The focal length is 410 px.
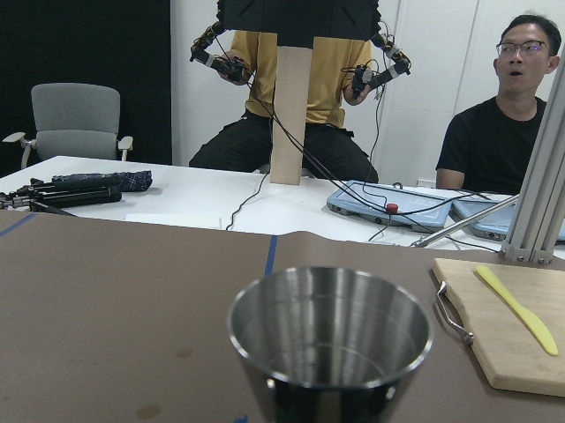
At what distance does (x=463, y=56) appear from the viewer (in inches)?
91.24

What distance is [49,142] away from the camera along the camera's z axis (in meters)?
2.192

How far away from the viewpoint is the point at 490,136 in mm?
1461

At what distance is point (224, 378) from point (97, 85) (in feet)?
7.549

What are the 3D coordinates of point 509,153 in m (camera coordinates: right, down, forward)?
(0.805, -0.213, 1.454)

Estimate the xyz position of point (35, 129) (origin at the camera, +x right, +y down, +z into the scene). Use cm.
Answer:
(-142.2, -48.3, 235.5)

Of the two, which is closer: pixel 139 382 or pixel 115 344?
pixel 139 382

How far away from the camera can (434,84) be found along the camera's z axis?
2.376 m

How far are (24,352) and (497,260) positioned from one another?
62.6cm

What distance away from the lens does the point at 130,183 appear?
107.9 cm

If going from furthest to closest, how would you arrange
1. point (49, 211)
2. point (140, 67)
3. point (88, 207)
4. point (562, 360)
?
point (140, 67) > point (88, 207) > point (49, 211) > point (562, 360)

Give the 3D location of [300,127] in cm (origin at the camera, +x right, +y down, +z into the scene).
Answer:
(5.2, -25.5, 120.6)

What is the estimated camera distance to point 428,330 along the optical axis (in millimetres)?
231

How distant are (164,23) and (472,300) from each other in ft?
7.215

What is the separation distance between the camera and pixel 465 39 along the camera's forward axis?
2283mm

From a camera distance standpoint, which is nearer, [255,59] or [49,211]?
[49,211]

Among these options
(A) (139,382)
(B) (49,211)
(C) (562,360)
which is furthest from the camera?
(B) (49,211)

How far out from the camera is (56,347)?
0.398 metres

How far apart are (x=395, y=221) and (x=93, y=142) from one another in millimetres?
1841

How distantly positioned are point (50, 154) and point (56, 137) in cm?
10.0

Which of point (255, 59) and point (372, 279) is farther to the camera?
point (255, 59)

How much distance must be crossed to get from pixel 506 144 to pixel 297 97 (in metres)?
0.807

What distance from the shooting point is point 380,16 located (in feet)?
3.639
